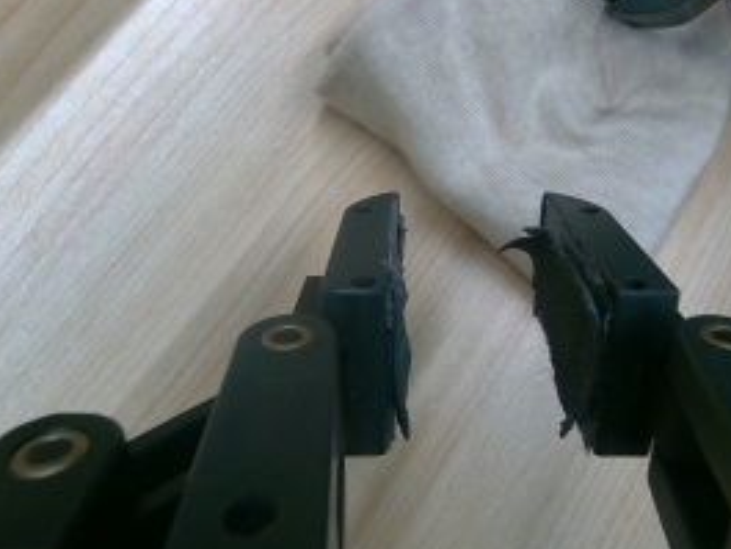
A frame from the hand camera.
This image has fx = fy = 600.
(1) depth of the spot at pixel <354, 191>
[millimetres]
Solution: 140 mm
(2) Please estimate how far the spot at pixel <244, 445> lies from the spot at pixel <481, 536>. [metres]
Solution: 0.095 m
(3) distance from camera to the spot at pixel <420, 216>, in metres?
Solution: 0.141 m
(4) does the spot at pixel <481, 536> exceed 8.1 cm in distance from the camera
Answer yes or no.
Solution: Yes
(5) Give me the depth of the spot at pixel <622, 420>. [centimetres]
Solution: 7.1 cm
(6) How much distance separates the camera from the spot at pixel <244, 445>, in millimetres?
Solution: 57 mm
